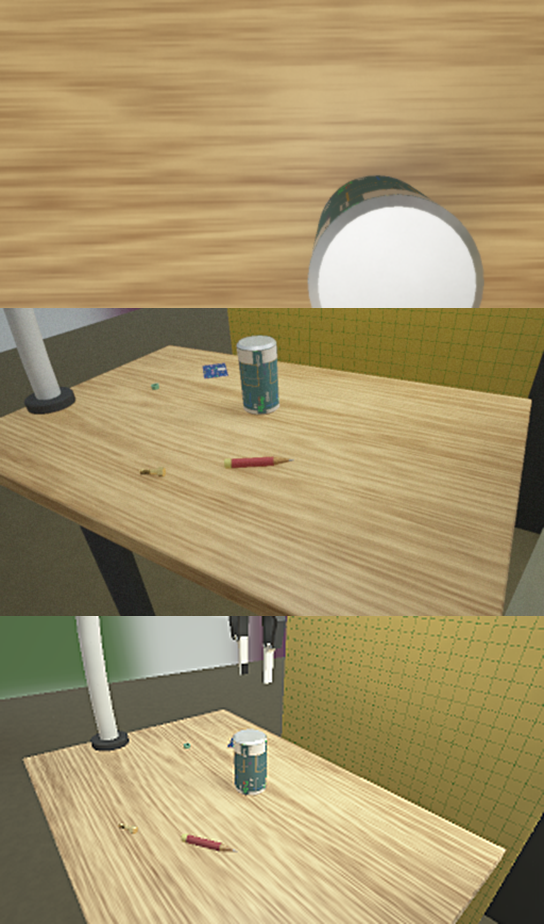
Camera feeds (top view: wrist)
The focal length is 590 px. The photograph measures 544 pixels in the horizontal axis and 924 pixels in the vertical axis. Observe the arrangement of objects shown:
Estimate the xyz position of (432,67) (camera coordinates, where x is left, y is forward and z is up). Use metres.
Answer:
(-0.090, 0.325, 0.048)

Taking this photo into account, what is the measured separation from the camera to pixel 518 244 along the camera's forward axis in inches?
12.68

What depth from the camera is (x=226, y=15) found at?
33.7 cm

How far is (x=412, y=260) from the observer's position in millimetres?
209

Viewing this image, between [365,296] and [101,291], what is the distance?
0.193 meters

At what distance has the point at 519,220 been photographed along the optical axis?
12.66 inches

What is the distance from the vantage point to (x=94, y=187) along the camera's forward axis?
34.8 centimetres

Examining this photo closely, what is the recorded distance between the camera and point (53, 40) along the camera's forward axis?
348 millimetres

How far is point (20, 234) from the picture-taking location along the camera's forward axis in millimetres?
354

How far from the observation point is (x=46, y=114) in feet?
1.147

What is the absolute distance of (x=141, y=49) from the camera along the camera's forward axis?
1.124 feet

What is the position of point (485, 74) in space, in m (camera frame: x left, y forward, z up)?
(-0.120, 0.322, 0.045)

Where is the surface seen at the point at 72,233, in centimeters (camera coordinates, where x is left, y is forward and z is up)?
(11.2, 35.0, -4.6)
